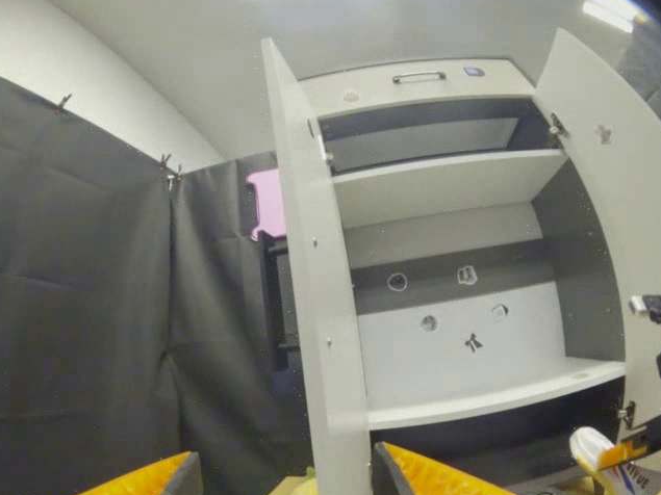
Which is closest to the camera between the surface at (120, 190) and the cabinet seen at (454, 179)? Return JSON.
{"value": "cabinet seen at (454, 179)"}

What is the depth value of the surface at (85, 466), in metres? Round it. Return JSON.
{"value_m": 0.51}

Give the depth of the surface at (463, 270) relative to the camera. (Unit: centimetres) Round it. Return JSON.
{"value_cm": 74}

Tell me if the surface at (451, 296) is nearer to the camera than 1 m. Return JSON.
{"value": true}

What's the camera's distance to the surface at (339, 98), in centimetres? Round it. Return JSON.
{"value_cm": 67}

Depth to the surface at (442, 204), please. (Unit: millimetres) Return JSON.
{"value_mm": 737}

